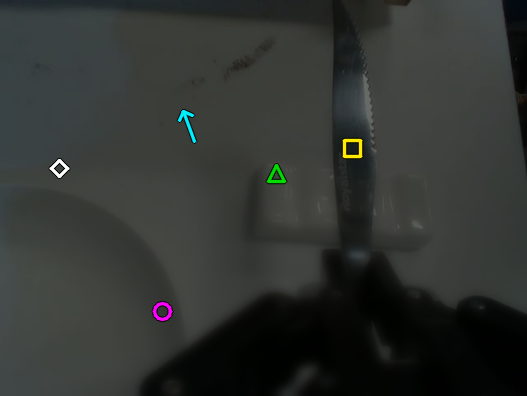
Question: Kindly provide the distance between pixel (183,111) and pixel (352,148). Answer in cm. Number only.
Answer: 16.9

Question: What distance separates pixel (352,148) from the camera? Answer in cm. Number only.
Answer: 17.6

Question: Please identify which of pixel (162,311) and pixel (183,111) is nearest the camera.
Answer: pixel (162,311)

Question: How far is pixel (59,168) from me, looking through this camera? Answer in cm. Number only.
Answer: 29.8

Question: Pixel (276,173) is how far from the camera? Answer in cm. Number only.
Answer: 29.3

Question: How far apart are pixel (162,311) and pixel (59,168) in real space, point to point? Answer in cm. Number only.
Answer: 10.9

